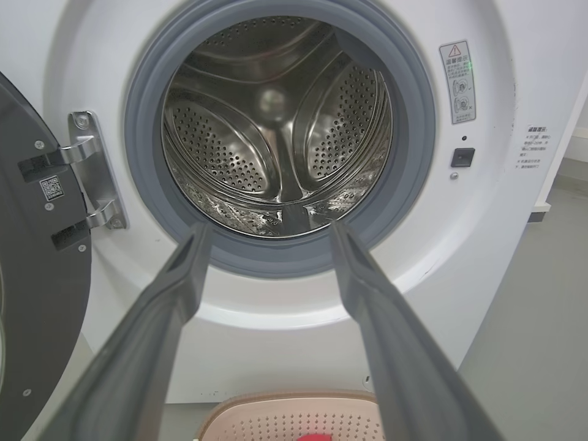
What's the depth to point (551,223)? about 1.092 meters
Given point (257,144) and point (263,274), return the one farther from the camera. point (257,144)
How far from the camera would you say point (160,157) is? about 0.347 meters
